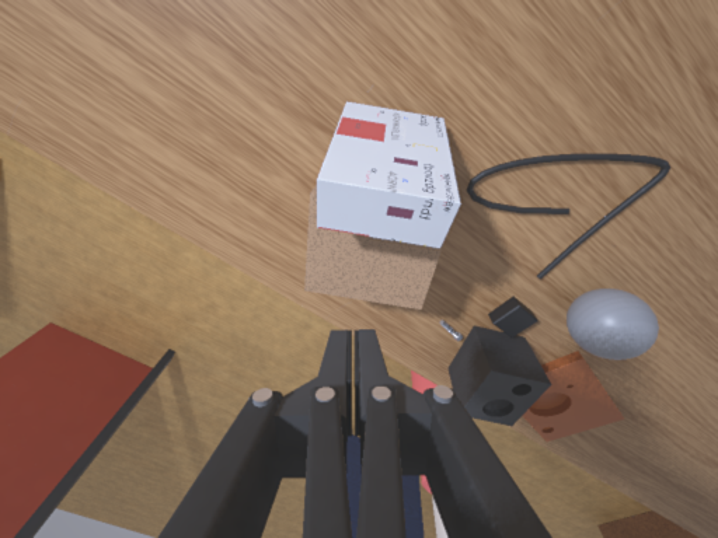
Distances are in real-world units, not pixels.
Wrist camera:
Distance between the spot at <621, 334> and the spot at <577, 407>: 16.1 cm
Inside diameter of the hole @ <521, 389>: 1.6 cm
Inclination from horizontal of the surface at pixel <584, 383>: 0°
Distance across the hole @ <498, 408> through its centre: 2.7 cm
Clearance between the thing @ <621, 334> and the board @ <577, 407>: 3.7 cm
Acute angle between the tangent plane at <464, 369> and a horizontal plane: 90°
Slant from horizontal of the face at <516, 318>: 1°
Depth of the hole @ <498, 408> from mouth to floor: 0.7 cm
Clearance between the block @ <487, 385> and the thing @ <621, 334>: 3.4 cm
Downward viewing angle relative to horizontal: 58°
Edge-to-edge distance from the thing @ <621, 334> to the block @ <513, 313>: 2.1 cm
